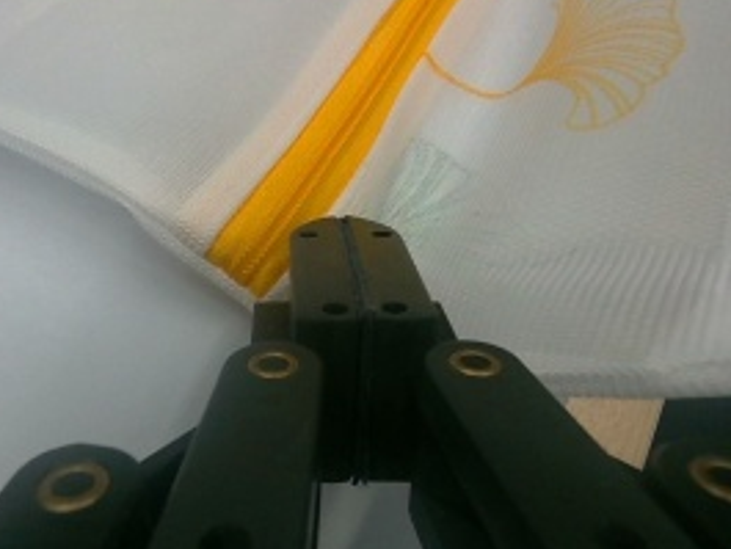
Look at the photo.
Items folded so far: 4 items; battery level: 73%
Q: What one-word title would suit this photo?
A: Gripper
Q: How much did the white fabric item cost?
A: Can't tell from the photo
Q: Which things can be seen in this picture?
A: A black gripper, a white fabric item with a yellow-orange strip and leaf-like prints, a pale surface, and a small patch of light wood colour are in view.
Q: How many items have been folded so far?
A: So far, 4 items have been folded.
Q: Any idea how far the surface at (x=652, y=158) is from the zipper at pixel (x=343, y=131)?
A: 6.3 centimetres
